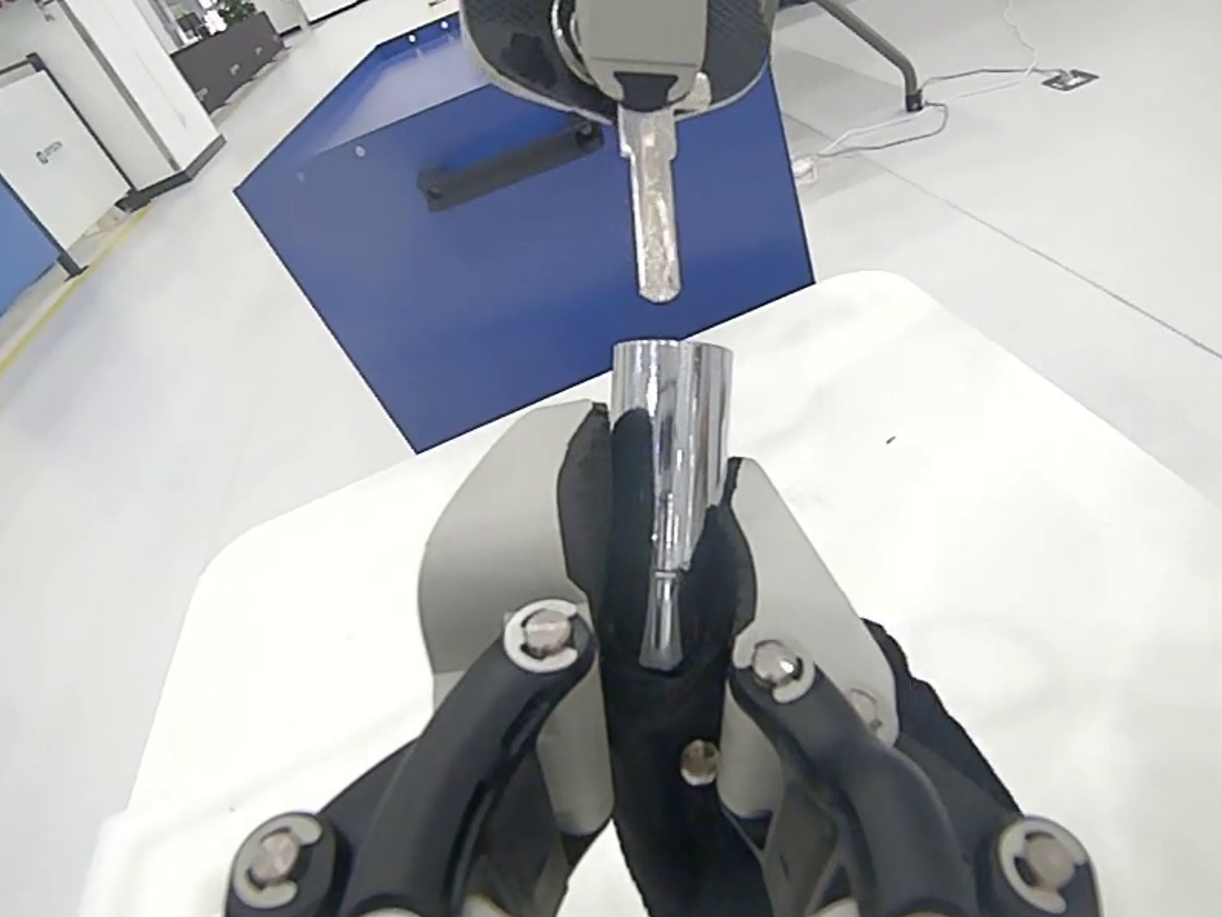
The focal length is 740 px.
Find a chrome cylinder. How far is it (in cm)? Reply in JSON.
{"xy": [668, 456], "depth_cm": 10.8}
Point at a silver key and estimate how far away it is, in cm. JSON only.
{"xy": [656, 216], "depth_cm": 13.8}
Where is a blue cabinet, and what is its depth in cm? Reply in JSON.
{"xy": [451, 180], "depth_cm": 53.3}
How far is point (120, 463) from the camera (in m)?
2.213
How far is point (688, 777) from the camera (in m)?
0.102
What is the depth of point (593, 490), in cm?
10.8
